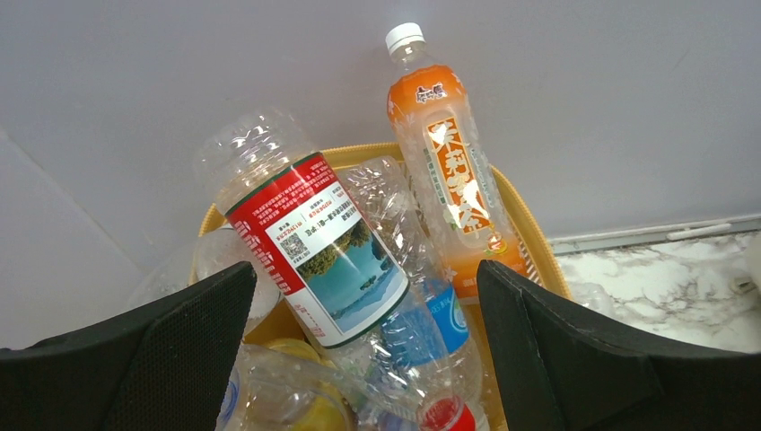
Prompt: How far away along the pointing direction is the red-and-white label at (297, 220) from the gripper fingertips (cm)?
Response: 3.9

Prompt: Which way is the red-and-white label at (297, 220) from the gripper, left or right?
Response: left

